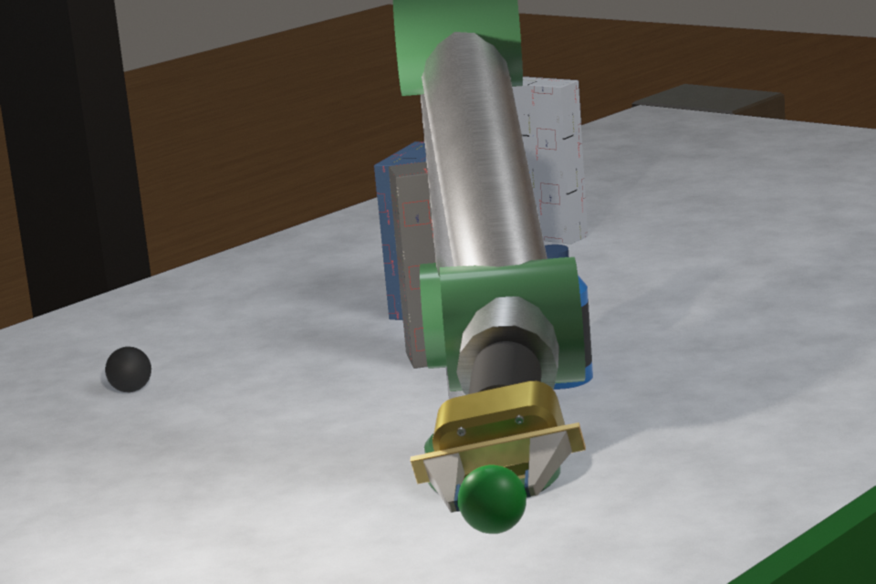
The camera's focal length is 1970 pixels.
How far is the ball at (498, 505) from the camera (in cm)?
105.9
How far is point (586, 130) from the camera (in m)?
2.676
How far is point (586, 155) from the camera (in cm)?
254.4
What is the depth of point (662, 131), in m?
2.634
